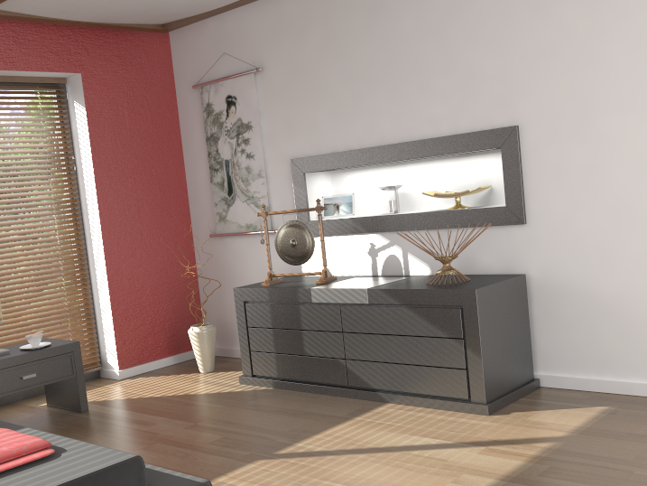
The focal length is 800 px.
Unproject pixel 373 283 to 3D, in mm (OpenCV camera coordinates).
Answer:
(273, 223, 4455)

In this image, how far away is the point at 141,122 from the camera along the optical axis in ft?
18.6

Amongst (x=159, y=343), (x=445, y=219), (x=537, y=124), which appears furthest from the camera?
(x=159, y=343)

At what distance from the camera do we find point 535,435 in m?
3.49

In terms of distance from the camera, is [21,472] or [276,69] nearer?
[21,472]

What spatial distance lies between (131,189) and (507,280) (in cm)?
280

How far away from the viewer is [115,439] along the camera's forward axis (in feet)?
13.2

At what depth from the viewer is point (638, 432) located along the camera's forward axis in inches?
135

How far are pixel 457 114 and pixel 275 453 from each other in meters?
2.08

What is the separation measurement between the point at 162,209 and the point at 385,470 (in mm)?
3158

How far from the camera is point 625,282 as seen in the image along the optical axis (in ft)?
12.9

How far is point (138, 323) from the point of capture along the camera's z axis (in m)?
5.60

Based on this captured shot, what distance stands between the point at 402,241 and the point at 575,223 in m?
1.05

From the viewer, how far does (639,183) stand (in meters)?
3.85

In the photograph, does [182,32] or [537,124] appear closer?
[537,124]

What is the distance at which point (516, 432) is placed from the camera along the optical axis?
11.7 feet

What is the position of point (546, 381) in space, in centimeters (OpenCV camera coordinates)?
(116, 73, 424)

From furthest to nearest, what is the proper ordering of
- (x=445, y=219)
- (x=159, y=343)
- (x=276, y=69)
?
(x=159, y=343) > (x=276, y=69) > (x=445, y=219)

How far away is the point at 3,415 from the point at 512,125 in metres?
3.40

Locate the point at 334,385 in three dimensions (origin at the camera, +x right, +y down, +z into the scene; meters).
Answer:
(0.06, 0.80, 4.51)

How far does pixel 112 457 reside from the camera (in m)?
2.72

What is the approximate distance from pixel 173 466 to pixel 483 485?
4.49 feet

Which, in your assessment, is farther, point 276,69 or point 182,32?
point 182,32
